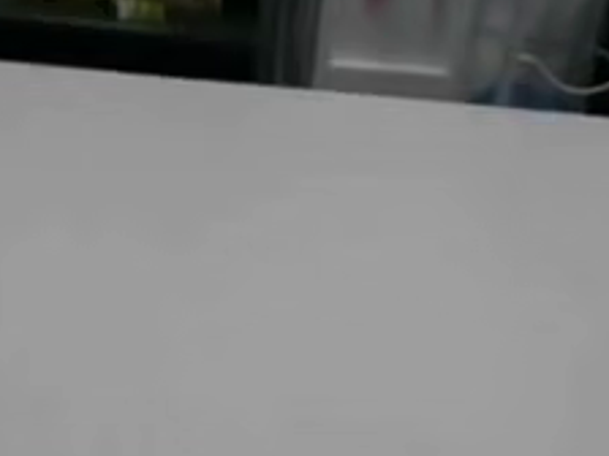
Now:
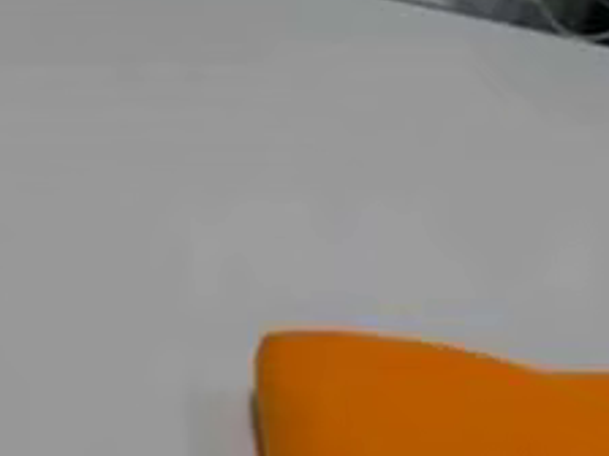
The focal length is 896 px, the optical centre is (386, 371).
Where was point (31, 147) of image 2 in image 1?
out of view
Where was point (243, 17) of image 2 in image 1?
[137, 121]
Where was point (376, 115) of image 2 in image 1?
[248, 200]
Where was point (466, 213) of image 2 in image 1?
[316, 285]
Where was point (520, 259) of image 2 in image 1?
[361, 325]
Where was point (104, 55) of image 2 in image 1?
out of view
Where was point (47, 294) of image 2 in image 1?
out of view
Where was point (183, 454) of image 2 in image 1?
out of view
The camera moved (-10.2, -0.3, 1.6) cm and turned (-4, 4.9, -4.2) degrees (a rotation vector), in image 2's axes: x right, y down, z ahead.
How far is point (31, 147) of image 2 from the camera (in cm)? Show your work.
Same point in image 1: out of view, so can't triangulate
Depth by eye: about 34.5 cm
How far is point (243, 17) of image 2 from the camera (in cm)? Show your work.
Same point in image 1: (137, 121)
Lens distortion: small
Corrected for the turn = (137, 121) rotated by (4, -4.9, 4.2) degrees = (68, 23)
Parallax in x = 68 - 243 = -175 px
Pixels from centre = 68 - 386 = -318 px
Depth = (focal length * move right - pixels from centre * move ahead) / parallax = (896 * (-10.2) - (-318) * 1.6) / (-175) = (-9139.2 - (-508.8)) / (-175) = -8630.4 / (-175) = 49.3 cm
